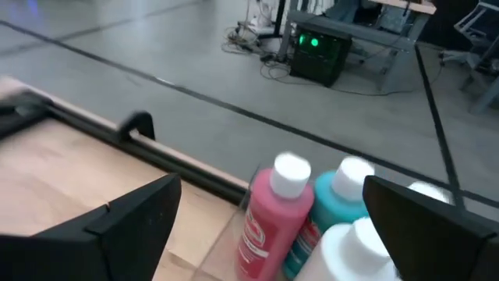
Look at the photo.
<question>Would the tool's pointing direction hit within 2 in of the white bottle at (348, 257)?</question>
<answer>no</answer>
<question>Need the left-right offset of the white cap at (290, 176) wrt the fingertips.</question>
<answer>right 0.7 in</answer>
<question>Say the move that gets the fingers lined up with the pink-red bottle at (281, 201).</question>
<answer>right 0.5 in, down 2.1 in</answer>
<question>Tell the distance of the fingers tips to the blue bottle at (338, 207).</question>
<answer>~4.4 in</answer>
<question>distance camera the white bottle at (348, 257)</question>
<answer>~6.1 in</answer>
